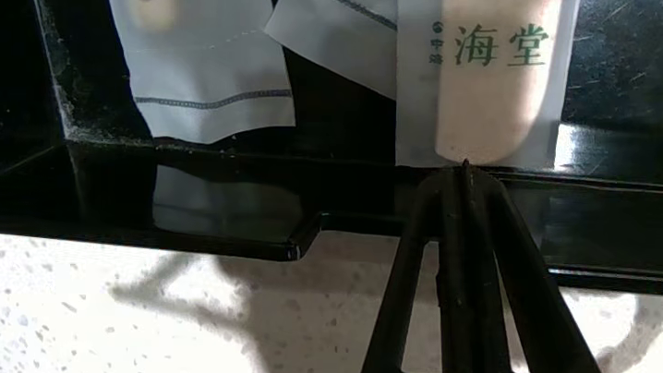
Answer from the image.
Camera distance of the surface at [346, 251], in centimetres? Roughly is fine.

The surface at [346, 251] sits about 18 cm away.

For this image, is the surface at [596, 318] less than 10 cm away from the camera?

No

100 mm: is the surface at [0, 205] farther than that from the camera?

Yes

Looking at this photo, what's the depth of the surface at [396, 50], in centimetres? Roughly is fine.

Maybe 13 cm.

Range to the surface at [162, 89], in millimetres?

I'd say 155 mm.

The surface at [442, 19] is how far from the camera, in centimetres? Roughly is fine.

It's roughly 13 cm from the lens.

